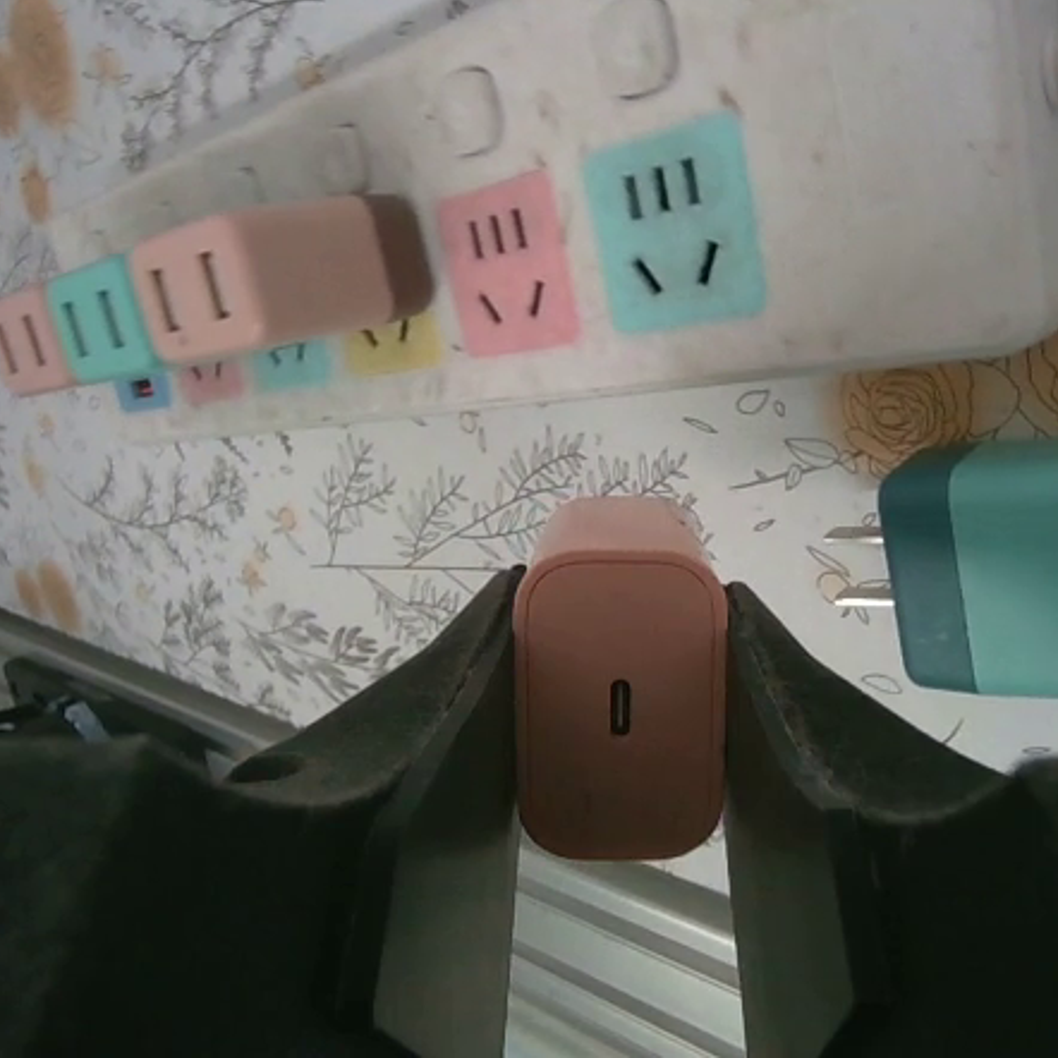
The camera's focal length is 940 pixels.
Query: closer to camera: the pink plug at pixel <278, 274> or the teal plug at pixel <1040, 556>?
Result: teal plug
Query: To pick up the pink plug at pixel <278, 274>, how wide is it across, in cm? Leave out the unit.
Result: 2.5
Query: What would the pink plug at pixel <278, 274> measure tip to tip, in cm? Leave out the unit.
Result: 5.8
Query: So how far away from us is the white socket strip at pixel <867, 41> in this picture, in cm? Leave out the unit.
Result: 13.7
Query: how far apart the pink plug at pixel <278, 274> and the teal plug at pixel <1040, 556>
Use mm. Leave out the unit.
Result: 142
